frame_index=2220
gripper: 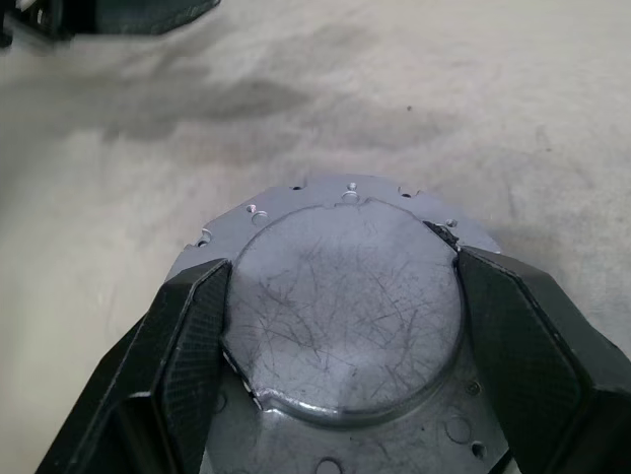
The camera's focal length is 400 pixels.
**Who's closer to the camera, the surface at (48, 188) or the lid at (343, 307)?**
the lid at (343, 307)

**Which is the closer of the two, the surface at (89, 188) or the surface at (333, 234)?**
the surface at (333, 234)

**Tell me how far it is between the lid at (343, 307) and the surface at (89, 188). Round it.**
approx. 15cm

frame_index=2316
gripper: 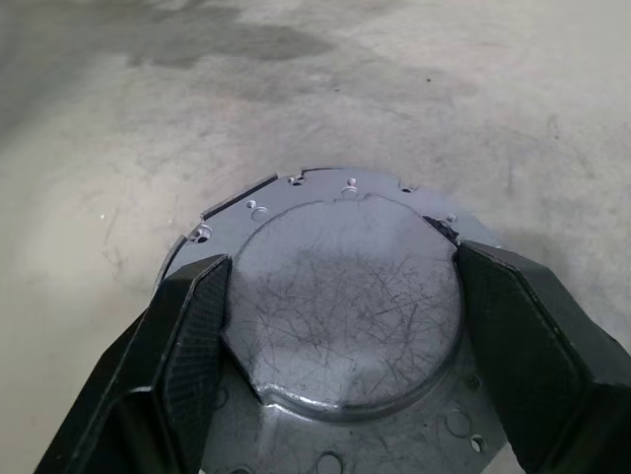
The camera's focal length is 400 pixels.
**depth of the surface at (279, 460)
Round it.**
approx. 8cm

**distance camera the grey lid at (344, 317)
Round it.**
approx. 9cm

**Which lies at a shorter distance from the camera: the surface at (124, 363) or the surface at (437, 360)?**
the surface at (124, 363)

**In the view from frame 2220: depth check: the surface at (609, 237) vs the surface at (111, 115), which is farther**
the surface at (111, 115)

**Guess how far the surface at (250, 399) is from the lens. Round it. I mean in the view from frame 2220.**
approx. 8cm

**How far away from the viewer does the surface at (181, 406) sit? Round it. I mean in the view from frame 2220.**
approx. 7cm

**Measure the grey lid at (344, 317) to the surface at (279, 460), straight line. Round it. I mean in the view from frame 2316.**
approx. 3cm

